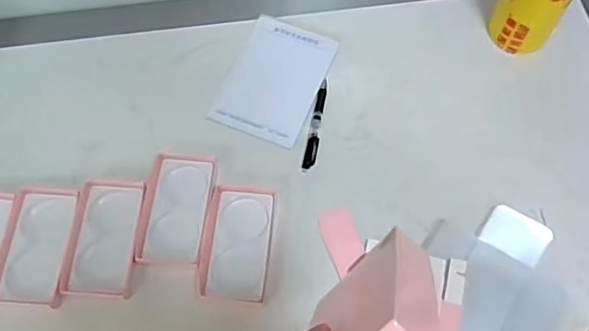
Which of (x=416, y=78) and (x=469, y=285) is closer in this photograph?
(x=469, y=285)

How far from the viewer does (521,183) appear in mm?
718

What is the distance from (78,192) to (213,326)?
0.797ft

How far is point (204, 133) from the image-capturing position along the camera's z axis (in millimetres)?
754

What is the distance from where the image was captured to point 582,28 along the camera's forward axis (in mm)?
825

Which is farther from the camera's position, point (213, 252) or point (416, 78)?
point (416, 78)

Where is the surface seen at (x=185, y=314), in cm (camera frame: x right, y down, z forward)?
(-12.8, 17.5, 64.5)

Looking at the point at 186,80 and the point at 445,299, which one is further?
the point at 186,80

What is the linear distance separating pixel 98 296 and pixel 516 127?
58.8 centimetres

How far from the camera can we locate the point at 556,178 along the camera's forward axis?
72.0 cm

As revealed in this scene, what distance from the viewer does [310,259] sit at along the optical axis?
682 millimetres

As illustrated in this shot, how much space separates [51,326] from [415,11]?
0.66 meters

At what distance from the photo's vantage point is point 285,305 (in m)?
0.66

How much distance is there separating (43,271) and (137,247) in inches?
4.41

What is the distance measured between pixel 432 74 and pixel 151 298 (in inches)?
19.19

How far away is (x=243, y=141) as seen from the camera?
74.7 centimetres

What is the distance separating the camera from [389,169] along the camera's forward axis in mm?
737

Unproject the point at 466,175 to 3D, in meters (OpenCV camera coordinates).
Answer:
(0.229, 0.013, 0.730)

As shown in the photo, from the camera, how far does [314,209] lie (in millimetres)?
712

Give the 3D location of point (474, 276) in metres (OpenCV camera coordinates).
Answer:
(0.219, 0.134, 0.666)

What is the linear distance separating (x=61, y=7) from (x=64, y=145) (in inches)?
12.60
